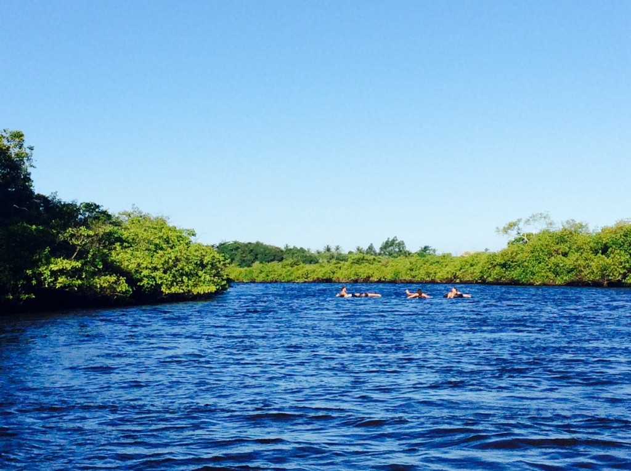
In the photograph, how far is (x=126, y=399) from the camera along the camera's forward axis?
1320 cm

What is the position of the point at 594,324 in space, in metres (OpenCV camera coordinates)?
(12.38, 3.93, 28.77)

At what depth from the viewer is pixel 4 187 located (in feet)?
142

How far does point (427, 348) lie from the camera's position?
21.1 m

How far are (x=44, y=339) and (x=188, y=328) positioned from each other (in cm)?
684

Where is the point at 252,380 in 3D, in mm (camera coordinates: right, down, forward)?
(-1477, 3435, 15336)

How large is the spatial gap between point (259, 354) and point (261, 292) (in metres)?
55.2

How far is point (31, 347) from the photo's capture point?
2119 centimetres

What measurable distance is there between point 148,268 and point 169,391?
31658mm

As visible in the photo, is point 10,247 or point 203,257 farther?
point 203,257

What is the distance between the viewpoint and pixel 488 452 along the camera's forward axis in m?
9.44

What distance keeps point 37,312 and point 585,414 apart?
110 feet

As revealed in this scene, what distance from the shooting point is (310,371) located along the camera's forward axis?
655 inches

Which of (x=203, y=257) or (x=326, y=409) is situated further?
(x=203, y=257)

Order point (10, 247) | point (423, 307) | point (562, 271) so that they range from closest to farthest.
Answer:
point (10, 247) → point (423, 307) → point (562, 271)

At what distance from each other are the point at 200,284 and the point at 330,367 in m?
34.1

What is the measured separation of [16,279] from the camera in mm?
33500

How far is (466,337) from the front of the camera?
24.5 meters

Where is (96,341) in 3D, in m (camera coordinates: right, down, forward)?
(-7.93, 3.84, 23.52)

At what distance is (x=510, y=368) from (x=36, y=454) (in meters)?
11.8

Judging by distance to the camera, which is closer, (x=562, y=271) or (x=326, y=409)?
(x=326, y=409)

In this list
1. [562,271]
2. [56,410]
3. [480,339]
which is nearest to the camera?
[56,410]

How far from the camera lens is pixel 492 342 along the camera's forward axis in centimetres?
2267
